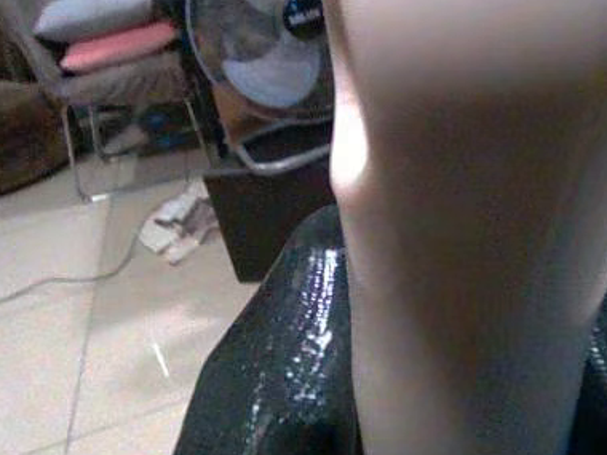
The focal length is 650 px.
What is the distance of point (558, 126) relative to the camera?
0.059m

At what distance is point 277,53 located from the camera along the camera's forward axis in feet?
4.356

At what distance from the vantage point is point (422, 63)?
59 mm

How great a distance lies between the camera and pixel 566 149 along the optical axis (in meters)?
0.061

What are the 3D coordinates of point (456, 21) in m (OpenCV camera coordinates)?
(0.014, -0.019, 0.056)

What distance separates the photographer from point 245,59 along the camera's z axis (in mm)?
1335

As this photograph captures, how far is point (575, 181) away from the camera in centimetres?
6.5

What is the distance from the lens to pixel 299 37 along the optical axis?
1304mm

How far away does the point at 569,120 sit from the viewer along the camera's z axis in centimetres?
5.9

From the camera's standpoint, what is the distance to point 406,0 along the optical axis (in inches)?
2.27
